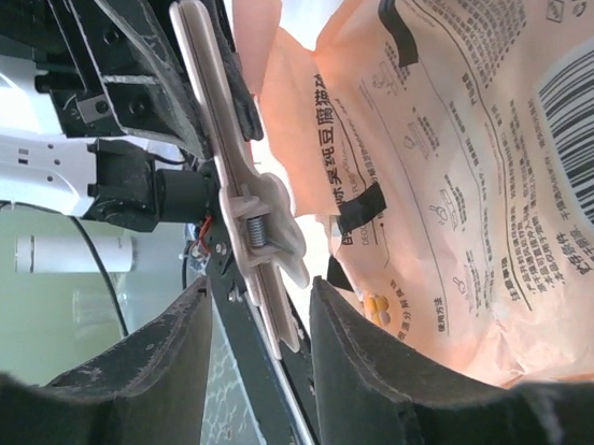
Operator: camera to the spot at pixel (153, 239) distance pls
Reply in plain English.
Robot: The z-distance from the camera to the spot at pixel (153, 239) is 77.7 centimeters.
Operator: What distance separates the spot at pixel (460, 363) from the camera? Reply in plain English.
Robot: Seen from the camera, the spot at pixel (460, 363) lies at a depth of 23.1 centimeters.
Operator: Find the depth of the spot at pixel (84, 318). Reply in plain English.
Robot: Relative to the camera, the spot at pixel (84, 318) sits at a depth of 93.4 centimeters.
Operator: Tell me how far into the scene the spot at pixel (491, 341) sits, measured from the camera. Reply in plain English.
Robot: The spot at pixel (491, 341) lies at roughly 19.7 centimeters from the camera.
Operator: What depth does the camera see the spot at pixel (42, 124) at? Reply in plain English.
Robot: The spot at pixel (42, 124) lies at roughly 31.1 centimeters from the camera.
